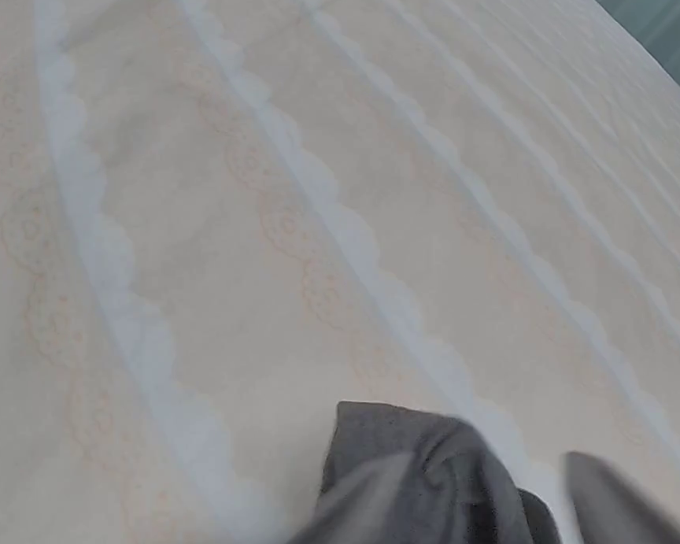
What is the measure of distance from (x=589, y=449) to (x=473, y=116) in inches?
7.49

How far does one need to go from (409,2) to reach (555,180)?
0.19 m

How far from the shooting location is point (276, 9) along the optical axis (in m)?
0.22

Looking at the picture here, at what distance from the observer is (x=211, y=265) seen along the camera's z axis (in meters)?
0.13

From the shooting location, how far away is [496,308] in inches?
6.11

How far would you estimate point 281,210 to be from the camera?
0.15 metres

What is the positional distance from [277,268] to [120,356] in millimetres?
54

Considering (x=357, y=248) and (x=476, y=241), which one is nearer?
(x=357, y=248)

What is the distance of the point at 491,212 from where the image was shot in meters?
0.18

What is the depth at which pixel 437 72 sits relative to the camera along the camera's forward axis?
237 mm

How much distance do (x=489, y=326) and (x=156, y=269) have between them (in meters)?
0.12

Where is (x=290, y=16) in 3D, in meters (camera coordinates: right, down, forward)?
(-0.036, -0.143, 0.217)

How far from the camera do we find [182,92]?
0.16m

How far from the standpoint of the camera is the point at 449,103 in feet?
0.73

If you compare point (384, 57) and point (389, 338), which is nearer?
point (389, 338)

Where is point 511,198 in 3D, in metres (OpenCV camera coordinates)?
(0.086, -0.038, 0.195)

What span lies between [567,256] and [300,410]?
0.15 meters

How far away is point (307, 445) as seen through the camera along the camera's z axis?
0.11 m

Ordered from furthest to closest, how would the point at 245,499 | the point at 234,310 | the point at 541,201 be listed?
the point at 541,201 > the point at 234,310 > the point at 245,499

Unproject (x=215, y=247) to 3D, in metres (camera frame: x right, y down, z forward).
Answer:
(-0.040, -0.007, 0.135)

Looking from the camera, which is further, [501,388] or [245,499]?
[501,388]

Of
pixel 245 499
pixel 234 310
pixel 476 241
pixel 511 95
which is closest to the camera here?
pixel 245 499

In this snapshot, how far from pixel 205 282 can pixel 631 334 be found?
19.4 cm
